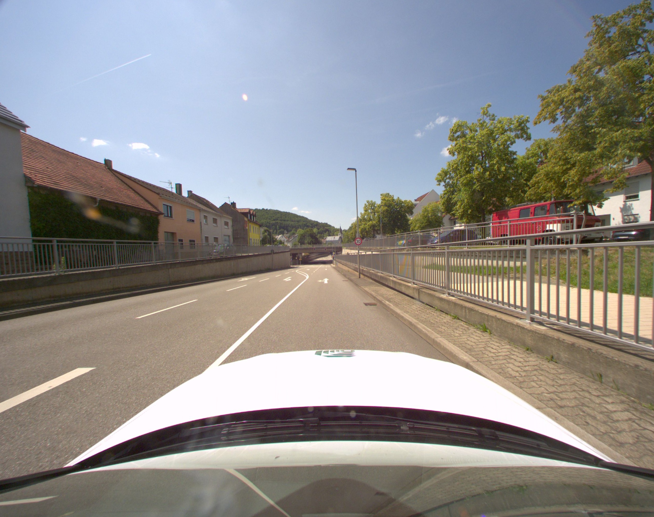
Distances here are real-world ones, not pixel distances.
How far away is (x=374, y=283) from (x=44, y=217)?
19.0 meters

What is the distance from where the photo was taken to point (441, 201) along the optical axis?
19.9 m

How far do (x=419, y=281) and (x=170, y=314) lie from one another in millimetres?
7535

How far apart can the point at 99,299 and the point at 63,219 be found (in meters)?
9.78

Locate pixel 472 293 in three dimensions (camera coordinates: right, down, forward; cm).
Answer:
(361, 93, 626)

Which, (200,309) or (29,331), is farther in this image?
(200,309)

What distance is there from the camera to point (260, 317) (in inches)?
259

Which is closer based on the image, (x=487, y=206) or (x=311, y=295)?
(x=311, y=295)

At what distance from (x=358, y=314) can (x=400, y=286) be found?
10.4ft

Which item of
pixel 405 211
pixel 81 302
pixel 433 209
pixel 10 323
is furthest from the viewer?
pixel 433 209

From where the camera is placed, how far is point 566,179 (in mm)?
8966

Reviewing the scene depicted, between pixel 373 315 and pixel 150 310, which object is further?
pixel 150 310

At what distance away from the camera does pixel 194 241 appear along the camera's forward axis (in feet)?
104

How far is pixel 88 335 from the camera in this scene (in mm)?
5253

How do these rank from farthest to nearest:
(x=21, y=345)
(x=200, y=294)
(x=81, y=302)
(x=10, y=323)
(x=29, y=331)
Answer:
(x=200, y=294), (x=81, y=302), (x=10, y=323), (x=29, y=331), (x=21, y=345)

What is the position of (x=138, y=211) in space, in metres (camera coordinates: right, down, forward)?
(-17.00, -3.99, 21.60)

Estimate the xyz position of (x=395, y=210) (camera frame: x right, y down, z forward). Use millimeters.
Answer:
(8379, -5985, 32053)

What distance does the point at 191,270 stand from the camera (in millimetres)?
17725

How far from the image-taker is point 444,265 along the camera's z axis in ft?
20.0

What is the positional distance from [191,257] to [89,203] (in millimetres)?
7647

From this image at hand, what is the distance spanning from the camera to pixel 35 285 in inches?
319

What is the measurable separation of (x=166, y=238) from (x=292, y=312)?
1011 inches

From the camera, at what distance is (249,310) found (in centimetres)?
757
